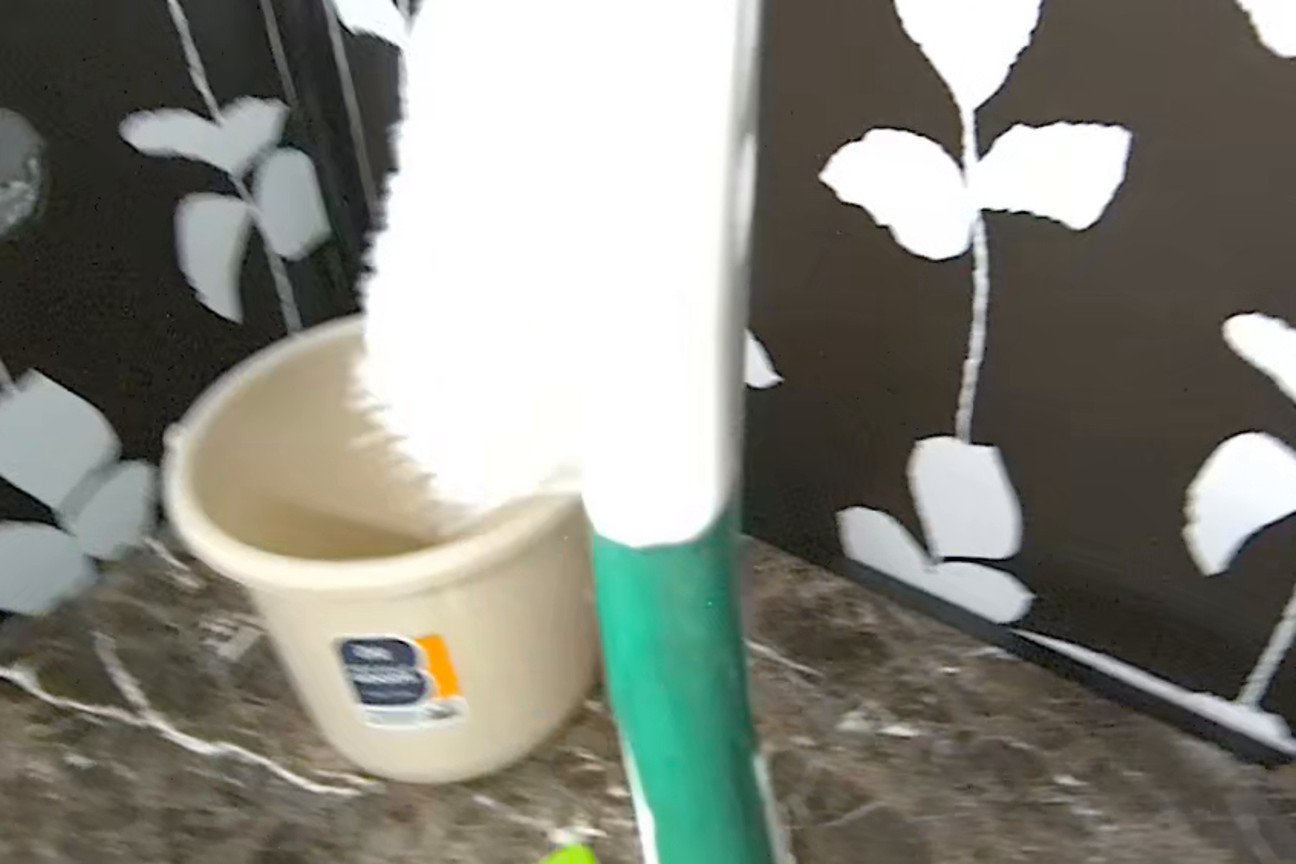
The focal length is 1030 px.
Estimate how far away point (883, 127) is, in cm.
56.6
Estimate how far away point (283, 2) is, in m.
0.74
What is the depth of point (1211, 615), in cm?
60.5
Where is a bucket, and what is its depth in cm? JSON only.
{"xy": [435, 632], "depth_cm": 47.6}
